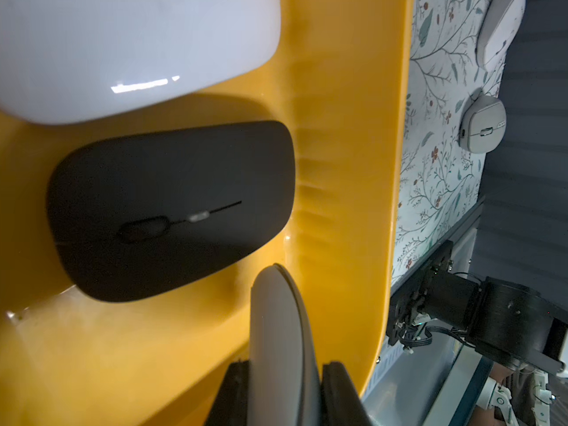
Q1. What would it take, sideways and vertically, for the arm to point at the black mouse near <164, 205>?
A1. Needs 4.0 centimeters left and 4.4 centimeters up to point at the black mouse near <164, 205>.

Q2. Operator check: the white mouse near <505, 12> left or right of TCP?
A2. Right, judging by the image.

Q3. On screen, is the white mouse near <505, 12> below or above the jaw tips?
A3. The white mouse near <505, 12> appears above the jaw tips in the shot.

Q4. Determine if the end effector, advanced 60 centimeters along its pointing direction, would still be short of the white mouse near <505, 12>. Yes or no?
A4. no

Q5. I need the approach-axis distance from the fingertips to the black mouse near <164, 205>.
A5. 2.8 centimeters or so.

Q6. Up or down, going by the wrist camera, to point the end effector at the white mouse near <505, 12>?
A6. Camera frame says up.

